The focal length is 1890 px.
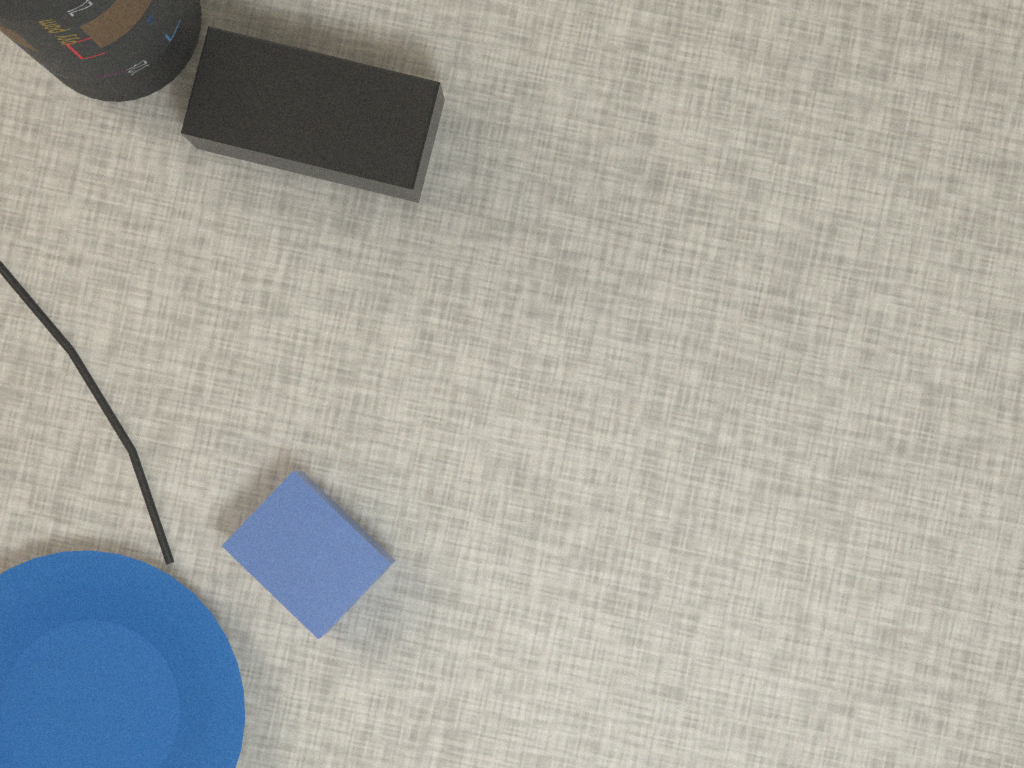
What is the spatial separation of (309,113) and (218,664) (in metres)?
0.240

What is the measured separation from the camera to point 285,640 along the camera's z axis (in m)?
0.832

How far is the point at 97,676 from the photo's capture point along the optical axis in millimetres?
829

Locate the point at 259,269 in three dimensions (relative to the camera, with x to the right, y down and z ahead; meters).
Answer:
(-0.112, -0.051, 0.841)

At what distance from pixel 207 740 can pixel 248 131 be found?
0.861ft

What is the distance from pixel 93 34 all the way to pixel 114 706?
0.292 metres

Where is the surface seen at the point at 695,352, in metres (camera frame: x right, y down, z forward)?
(0.081, -0.014, 0.836)

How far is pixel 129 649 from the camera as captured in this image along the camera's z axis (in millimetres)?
829

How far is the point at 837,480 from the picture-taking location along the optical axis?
83.3 cm

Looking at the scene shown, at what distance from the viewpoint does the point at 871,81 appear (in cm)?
84.2

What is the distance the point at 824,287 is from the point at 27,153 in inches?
14.17

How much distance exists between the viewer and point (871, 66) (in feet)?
2.762

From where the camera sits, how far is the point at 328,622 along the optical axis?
0.802m

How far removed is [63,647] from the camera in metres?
0.829
